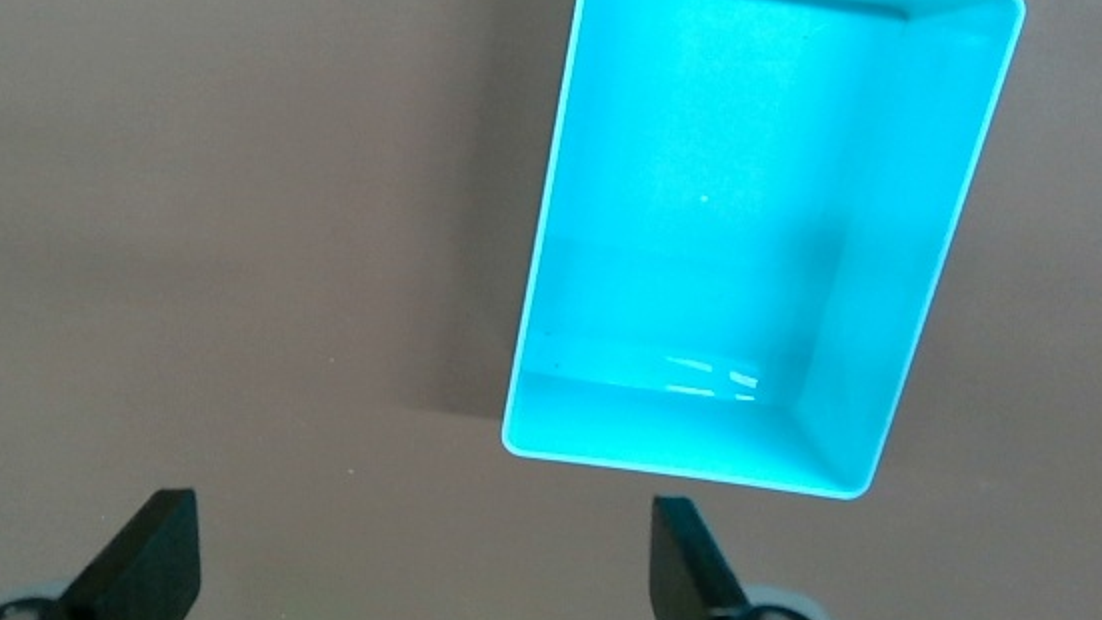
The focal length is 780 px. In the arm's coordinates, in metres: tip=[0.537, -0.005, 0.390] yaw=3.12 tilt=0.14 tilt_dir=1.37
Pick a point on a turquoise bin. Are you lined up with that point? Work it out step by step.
Turquoise bin: at (769, 137)
Going straight down, the gripper lands at: (475, 176)
Offset right in the image ≈ 0.204 m
Offset up in the image ≈ 0.026 m
Image right, in the arm's axes = (cos(yaw), sin(yaw)) = (cos(3.12), sin(3.12)) = (-1.000, 0.022)
Image up, in the arm's axes = (-sin(yaw), cos(yaw)) = (-0.022, -1.000)
Move = offset right × image right + offset up × image up = 0.204 × (-1.000, 0.022) + 0.026 × (-0.022, -1.000) = (-0.205, -0.022) m
Target = tip + move = (0.537, -0.005) + (-0.205, -0.022) = (0.332, -0.027) m
Distance to move = √((-0.205)² + (-0.022)²) = 0.206 m
Lined up (within 0.02 m)? 0.206 ≥ 0.02, so no
